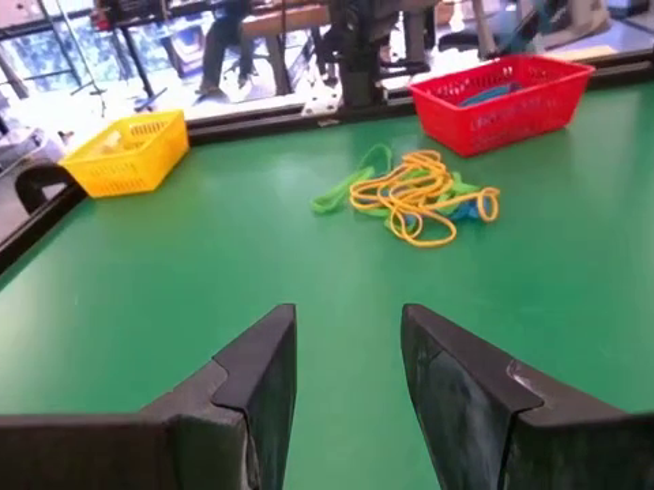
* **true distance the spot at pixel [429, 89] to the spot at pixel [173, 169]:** 33.6 cm.
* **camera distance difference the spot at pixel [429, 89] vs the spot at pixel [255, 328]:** 42.7 cm.
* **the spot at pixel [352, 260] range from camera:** 34.9 cm.
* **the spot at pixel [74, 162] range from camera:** 49.5 cm.
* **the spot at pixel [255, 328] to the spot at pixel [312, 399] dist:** 17.7 cm.
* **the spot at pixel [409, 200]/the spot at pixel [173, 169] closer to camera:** The spot at pixel [409, 200].
